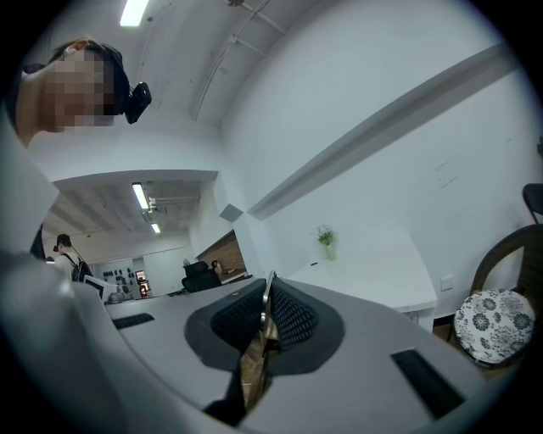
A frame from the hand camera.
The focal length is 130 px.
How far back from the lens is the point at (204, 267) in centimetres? roughly 160.6 centimeters
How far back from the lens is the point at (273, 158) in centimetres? roughly 113.8 centimeters
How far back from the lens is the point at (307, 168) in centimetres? roughly 98.4 centimeters
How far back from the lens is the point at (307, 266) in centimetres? roughly 102.5 centimeters
